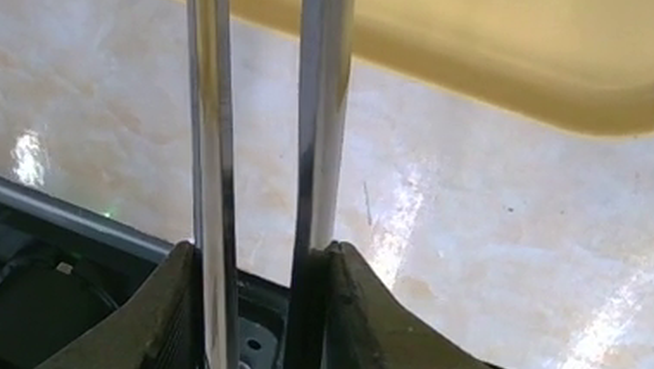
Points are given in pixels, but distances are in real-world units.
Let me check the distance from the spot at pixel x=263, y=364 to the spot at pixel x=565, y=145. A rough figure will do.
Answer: 7in
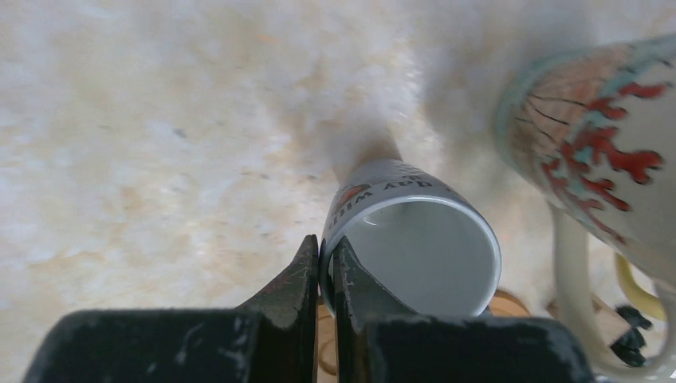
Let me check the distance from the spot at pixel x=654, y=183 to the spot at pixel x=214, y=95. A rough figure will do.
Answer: 8in
